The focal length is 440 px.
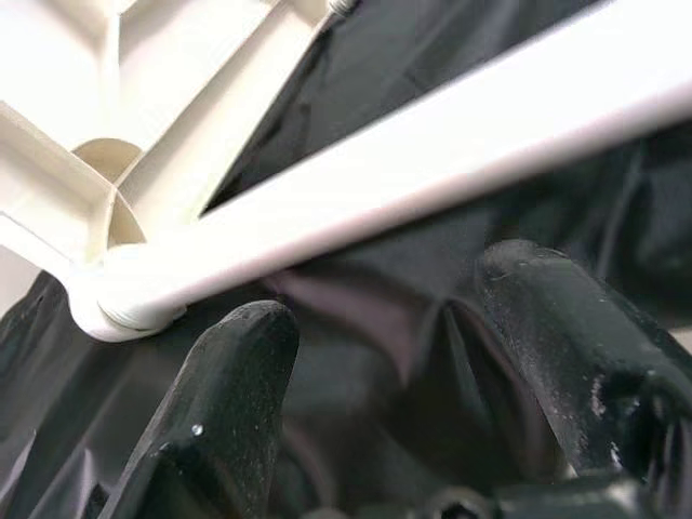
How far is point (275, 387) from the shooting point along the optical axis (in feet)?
0.280

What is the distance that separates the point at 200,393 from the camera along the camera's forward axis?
0.066 metres

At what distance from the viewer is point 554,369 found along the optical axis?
6.8cm

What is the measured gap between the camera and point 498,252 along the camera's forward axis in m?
0.092

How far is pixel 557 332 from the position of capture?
0.225ft

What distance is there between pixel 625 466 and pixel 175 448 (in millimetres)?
60

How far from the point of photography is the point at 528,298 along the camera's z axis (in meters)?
0.078

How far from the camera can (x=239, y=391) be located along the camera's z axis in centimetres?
7.0

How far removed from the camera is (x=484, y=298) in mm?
98

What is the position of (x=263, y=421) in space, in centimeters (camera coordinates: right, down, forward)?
(-1.5, 2.9, 7.7)

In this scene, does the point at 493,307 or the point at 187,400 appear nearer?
the point at 187,400

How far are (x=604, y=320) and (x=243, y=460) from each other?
59mm

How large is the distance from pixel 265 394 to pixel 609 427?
0.054 metres

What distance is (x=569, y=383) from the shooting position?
0.065 metres

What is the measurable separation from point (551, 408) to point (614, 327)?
17 mm

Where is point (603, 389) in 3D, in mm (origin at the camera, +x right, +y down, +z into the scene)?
(35, 18, 60)

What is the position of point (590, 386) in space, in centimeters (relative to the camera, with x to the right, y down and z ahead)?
(3.4, 1.9, 6.1)

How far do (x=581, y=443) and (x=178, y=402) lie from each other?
0.060 metres
